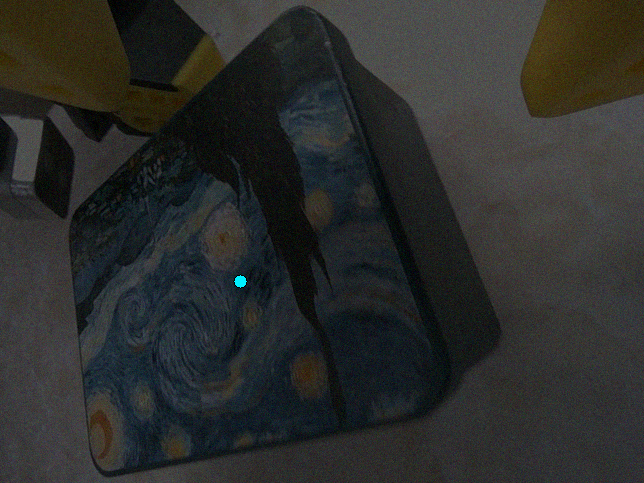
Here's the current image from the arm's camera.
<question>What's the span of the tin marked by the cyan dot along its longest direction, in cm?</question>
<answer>Around 18.2 cm, longest side.</answer>
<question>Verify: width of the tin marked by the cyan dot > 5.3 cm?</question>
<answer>yes</answer>
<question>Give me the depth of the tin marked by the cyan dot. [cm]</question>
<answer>It's about 13.0 cm away.</answer>
